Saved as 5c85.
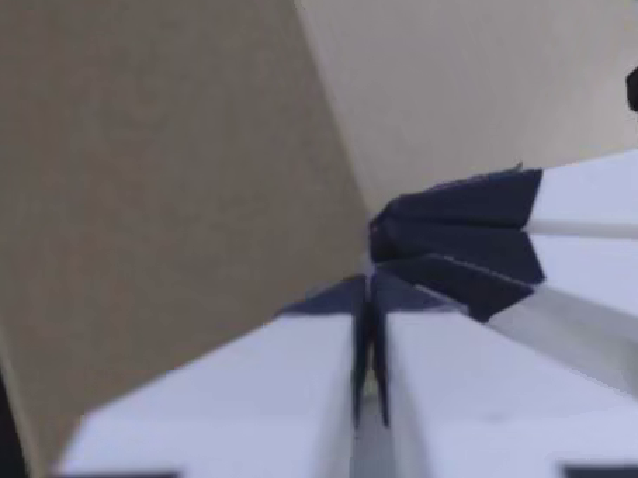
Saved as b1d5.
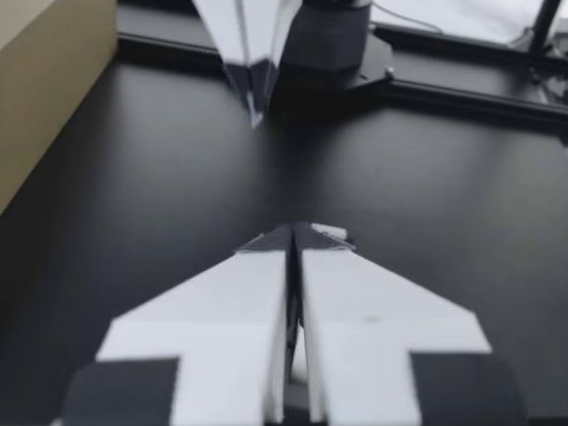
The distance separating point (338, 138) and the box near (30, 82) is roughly 11.5 inches.
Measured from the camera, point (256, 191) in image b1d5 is 21.1 inches away.
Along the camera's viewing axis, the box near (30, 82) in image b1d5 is 19.0 inches out.
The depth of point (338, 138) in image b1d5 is 24.3 inches.
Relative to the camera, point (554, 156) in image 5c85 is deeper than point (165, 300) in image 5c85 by 3.1 inches.
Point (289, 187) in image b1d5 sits 21.5 inches from the camera.
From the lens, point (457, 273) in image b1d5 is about 19.1 inches away.
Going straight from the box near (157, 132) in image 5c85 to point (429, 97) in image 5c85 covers 2.6 inches.
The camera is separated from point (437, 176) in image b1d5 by 23.0 inches.
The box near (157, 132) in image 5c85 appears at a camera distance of 8.3 inches.
